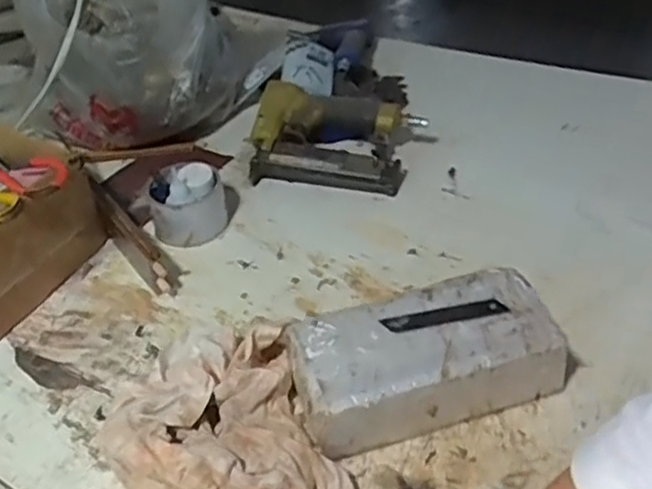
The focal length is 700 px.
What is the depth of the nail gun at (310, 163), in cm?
82.7
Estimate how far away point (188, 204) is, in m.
0.724
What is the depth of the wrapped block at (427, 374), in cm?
56.5
